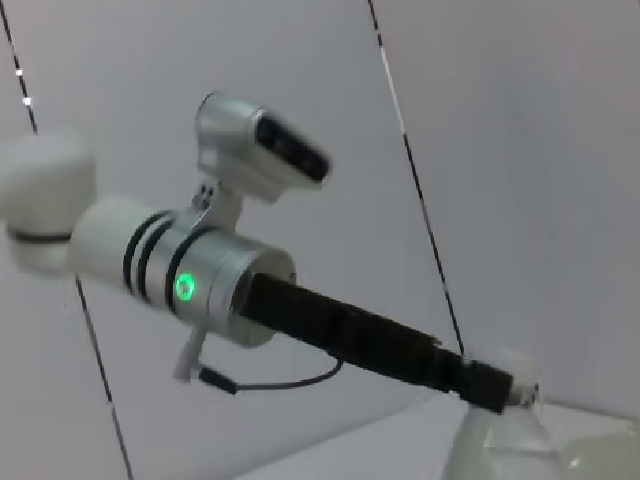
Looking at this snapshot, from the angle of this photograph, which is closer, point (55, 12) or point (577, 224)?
point (577, 224)

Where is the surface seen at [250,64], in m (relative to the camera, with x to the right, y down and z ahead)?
(-0.080, -0.202, 0.943)

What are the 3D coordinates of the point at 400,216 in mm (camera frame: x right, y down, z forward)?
(99, -29, 1008)

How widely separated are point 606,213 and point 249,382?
439 mm

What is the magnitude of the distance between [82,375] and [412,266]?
40.1cm

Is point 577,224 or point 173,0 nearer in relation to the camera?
point 577,224

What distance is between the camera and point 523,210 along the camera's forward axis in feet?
2.738

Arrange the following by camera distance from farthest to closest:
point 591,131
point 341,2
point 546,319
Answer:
point 341,2, point 546,319, point 591,131

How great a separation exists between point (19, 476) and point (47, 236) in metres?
0.442

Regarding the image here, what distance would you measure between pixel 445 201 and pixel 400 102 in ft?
0.439

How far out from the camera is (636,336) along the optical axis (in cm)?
73.1

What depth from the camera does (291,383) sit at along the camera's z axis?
96.1 centimetres

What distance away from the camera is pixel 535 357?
0.890 m

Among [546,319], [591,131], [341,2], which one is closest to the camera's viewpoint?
[591,131]

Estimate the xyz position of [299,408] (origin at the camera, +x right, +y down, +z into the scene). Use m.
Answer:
(-0.024, 0.194, 0.964)

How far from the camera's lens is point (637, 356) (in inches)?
29.02

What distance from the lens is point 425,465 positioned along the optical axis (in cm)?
79.2

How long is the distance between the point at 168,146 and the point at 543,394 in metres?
0.488

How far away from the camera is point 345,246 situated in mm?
984

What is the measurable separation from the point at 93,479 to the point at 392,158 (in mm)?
491

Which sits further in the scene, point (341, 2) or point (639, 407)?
point (341, 2)

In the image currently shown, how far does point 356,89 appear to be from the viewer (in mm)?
987

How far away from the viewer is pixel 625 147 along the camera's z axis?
67.7cm
